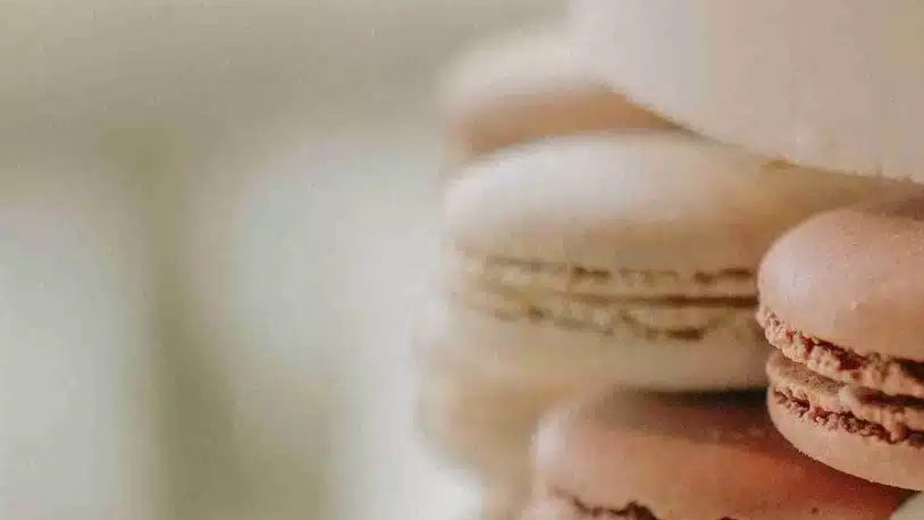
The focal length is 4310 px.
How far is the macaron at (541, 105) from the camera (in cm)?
41.9
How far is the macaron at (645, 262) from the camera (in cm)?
37.8
